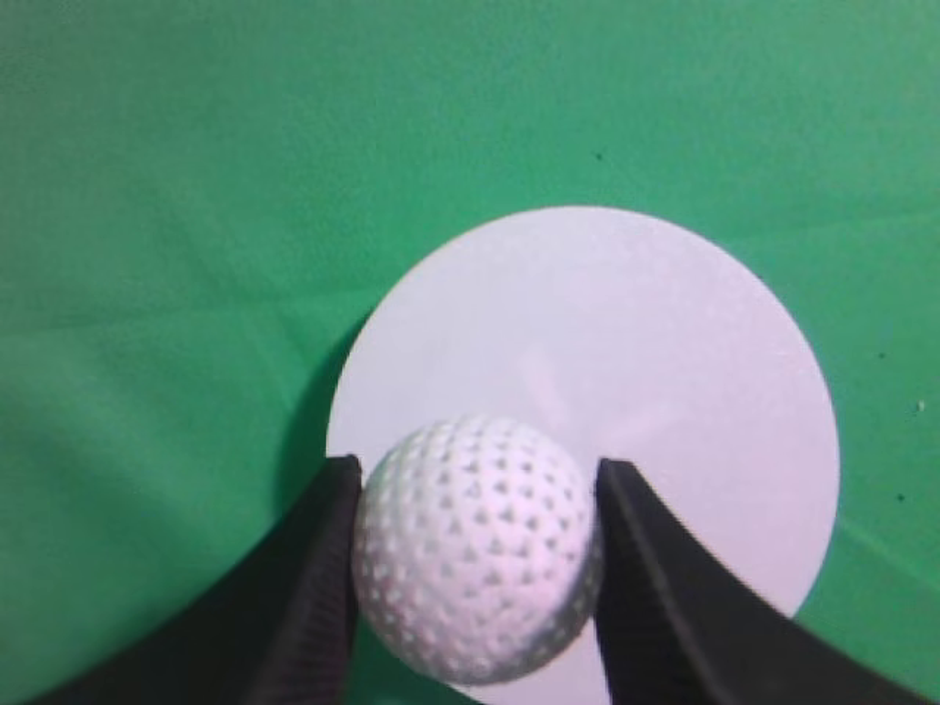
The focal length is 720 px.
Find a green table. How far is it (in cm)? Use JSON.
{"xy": [178, 221], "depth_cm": 21.1}
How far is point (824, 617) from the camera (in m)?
0.172
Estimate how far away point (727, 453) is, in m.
0.176
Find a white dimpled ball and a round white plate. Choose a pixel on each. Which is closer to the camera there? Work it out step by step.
White dimpled ball: at (478, 548), depth ≈ 9.6 cm
Round white plate: at (646, 354), depth ≈ 18.0 cm
Compare the depths: 9.6 < 18.0
Closer to the camera: white dimpled ball
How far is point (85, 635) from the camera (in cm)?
20.3
